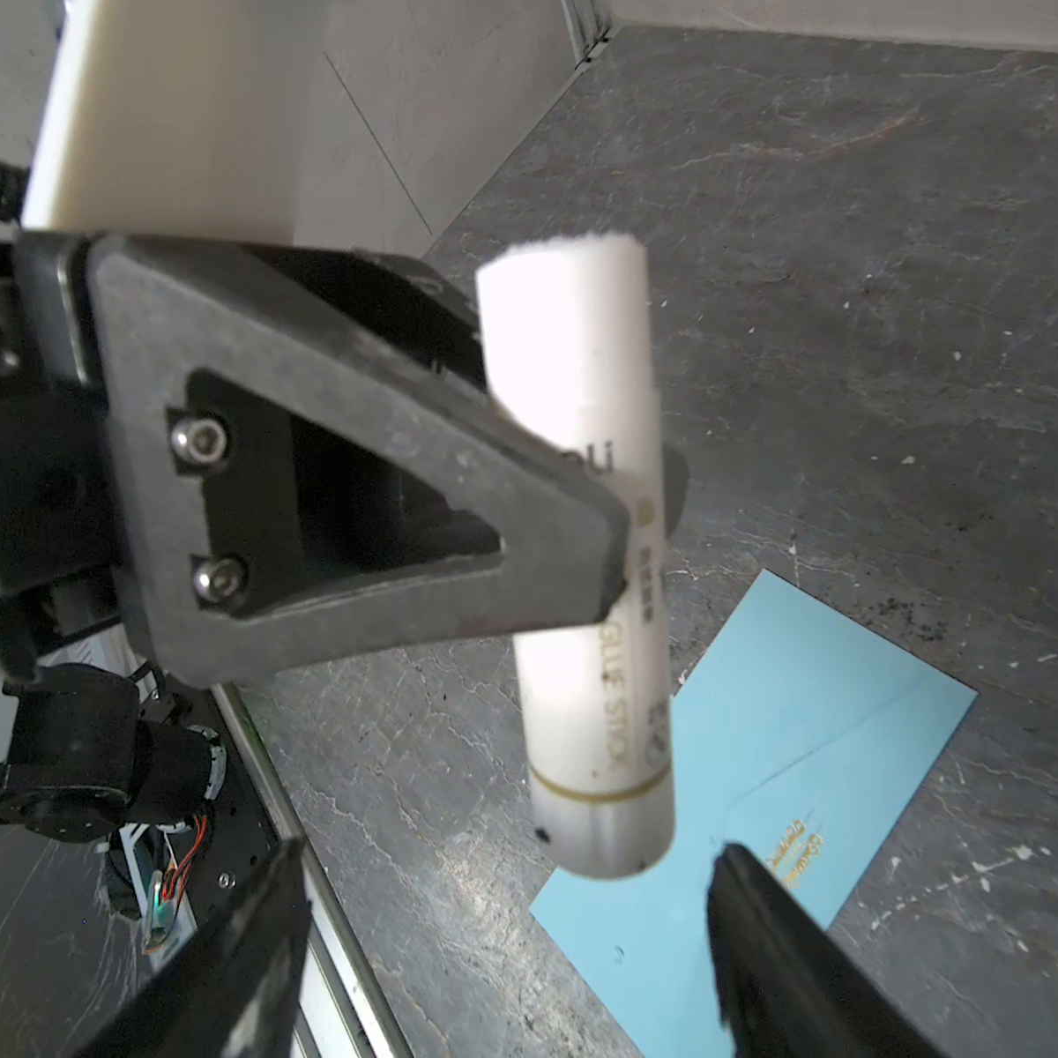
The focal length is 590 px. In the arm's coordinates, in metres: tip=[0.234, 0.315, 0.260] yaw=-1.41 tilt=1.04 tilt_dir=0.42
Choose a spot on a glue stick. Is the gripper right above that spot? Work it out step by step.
Glue stick: pixel (593, 733)
Spot straight below the gripper: (706, 882)
Error right in the picture ≈ 0.020 m, ignoring height (the point only appears left of the landing spot because of the viewpoint)
Error up in the picture ≈ 0.016 m
Picture right, in the arm's axes = (cos(yaw), sin(yaw)) = (cos(-1.41), sin(-1.41)) = (0.160, -0.987)
Picture up, in the arm's axes = (-sin(yaw), cos(yaw)) = (0.987, 0.160)
Move = error right × picture right + error up × picture up = 0.020 × (0.160, -0.987) + 0.016 × (0.987, 0.160) = (0.019, -0.017) m
New position = tip + move = (0.234, 0.315) + (0.019, -0.017) = (0.253, 0.298) m
Distance to move = √(0.019² + (-0.017)²) = 0.025 m
Lined up (within 0.02 m)? 0.025 ≥ 0.02, so no
